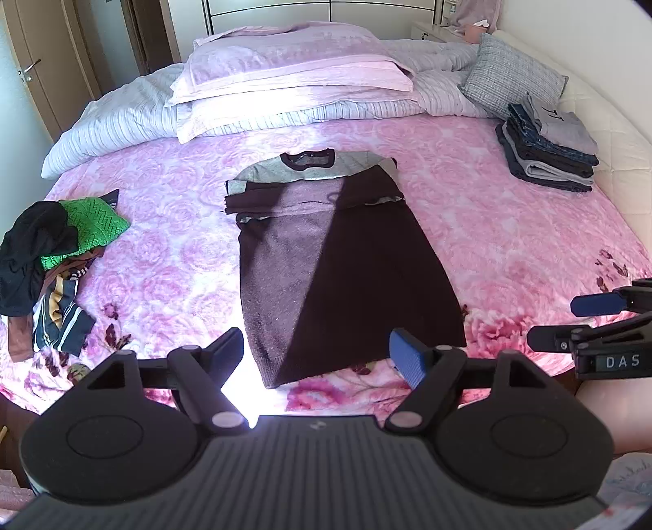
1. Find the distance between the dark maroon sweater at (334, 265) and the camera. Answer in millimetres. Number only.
575
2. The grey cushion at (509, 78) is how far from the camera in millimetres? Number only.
786
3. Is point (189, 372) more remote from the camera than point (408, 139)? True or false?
False
